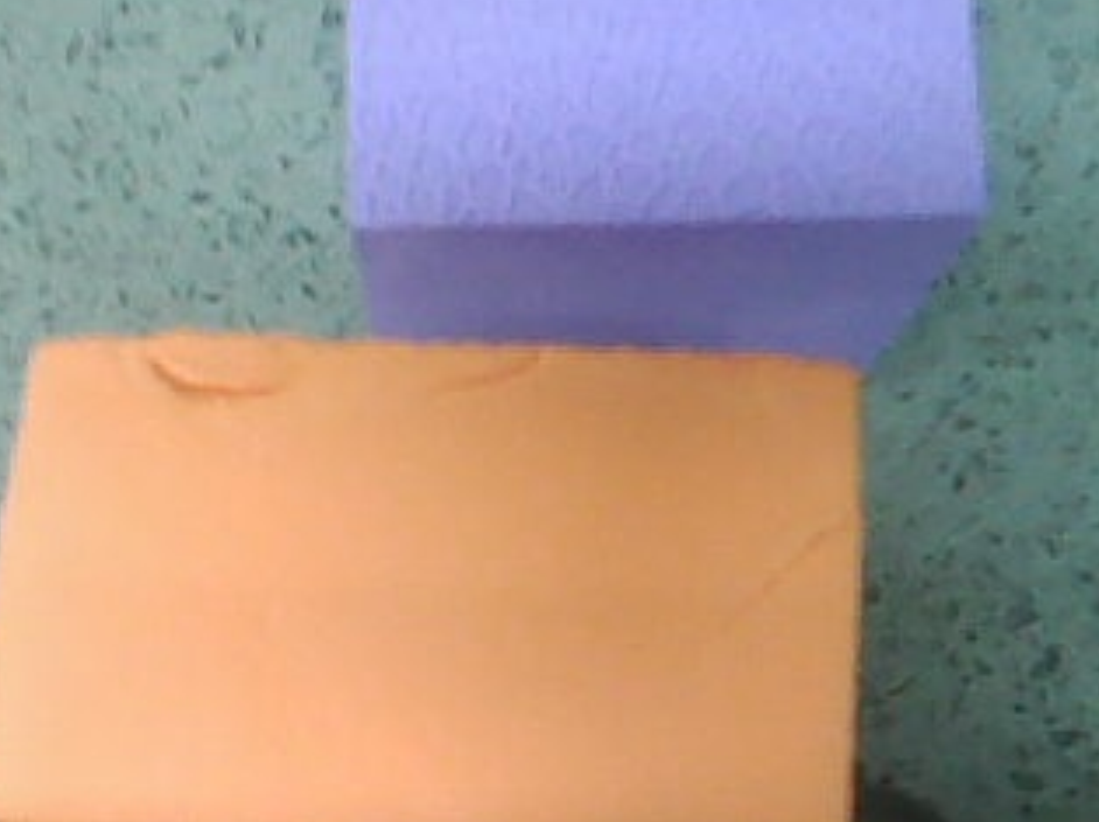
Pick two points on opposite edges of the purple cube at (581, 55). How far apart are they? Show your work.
Physical size ≈ 5.9 cm
Edges: (351, 55), (971, 55)
Size in the image = 971 − 351 = 620 px
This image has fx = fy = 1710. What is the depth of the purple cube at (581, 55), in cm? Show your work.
Depth = focal length × physical size / size in the image = 1710 × 5.9 / 620 = 16.3 cm
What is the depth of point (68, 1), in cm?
23.8
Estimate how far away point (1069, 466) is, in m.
0.217
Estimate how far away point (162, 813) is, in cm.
10.7
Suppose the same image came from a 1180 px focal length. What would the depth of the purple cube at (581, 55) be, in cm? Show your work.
Depth = focal length × physical size / size in the image = 1180 × 5.9 / 620 = 11.2 cm
